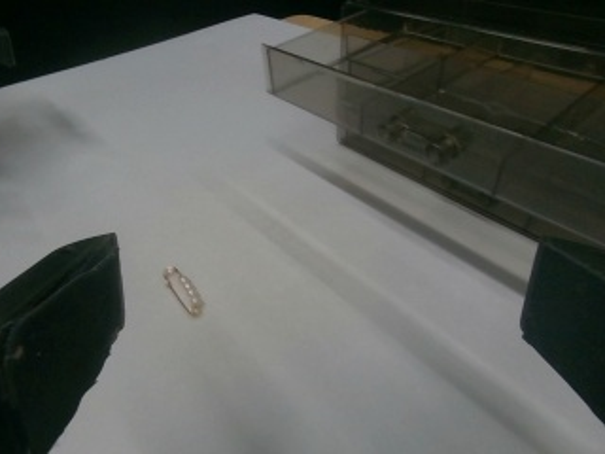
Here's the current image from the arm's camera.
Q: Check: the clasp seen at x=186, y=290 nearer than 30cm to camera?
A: yes
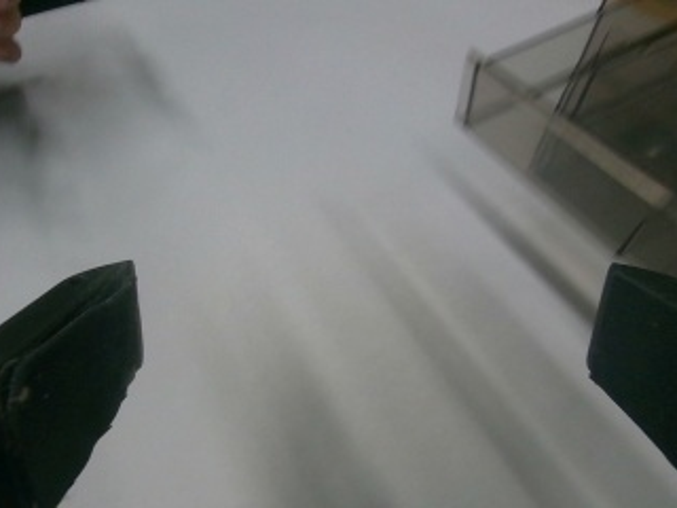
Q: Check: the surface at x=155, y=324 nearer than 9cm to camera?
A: no
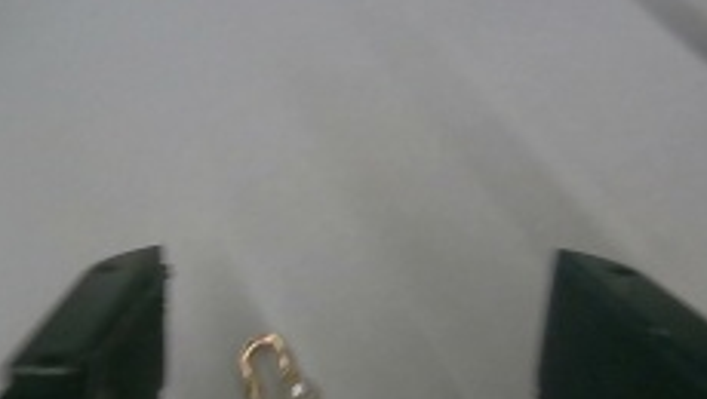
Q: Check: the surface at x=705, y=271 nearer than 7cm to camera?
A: no
